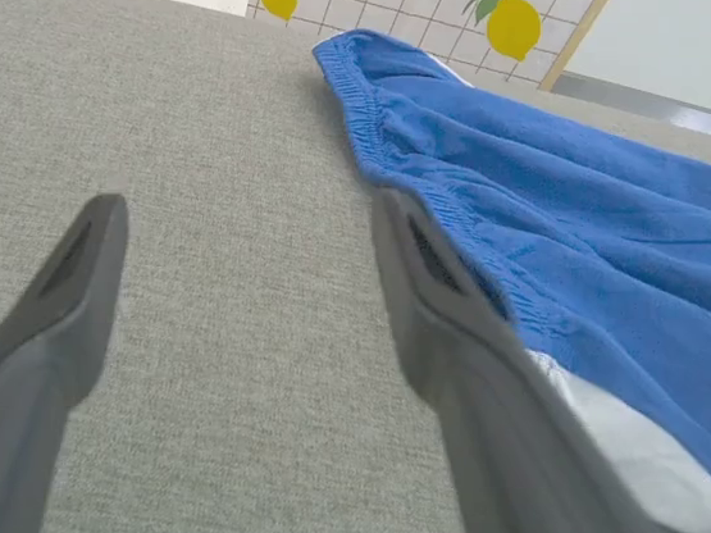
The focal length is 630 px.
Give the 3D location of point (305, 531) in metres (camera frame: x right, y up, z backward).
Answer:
(-0.014, -0.071, -0.182)

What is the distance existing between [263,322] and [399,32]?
2.525 ft

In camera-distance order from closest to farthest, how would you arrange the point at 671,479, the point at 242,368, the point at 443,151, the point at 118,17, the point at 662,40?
1. the point at 242,368
2. the point at 671,479
3. the point at 443,151
4. the point at 118,17
5. the point at 662,40

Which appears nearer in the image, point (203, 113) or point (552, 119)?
point (203, 113)

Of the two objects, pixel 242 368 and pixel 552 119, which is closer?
pixel 242 368

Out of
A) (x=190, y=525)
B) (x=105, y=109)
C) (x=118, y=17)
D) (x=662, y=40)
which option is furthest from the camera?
(x=662, y=40)

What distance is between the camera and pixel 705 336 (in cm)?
24.6

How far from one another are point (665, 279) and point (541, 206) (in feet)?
0.17

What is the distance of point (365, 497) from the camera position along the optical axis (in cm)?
19.4

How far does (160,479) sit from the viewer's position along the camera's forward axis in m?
0.17

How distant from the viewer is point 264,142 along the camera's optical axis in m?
0.28

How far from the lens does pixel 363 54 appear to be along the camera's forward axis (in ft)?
1.05

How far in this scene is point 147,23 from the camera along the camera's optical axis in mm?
327

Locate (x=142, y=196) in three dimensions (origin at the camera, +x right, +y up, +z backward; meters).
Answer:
(-0.081, 0.026, -0.231)

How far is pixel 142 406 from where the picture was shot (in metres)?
0.18

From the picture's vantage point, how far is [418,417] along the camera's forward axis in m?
0.22

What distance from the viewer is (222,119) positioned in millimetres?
280

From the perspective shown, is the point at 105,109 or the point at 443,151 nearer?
the point at 105,109

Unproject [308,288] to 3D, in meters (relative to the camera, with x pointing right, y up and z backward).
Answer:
(-0.018, -0.008, -0.233)

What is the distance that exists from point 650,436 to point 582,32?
2.701 ft

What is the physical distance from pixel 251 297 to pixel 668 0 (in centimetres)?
111.5

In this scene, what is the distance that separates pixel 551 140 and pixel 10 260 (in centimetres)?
23.6

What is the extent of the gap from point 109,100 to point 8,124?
4.7cm
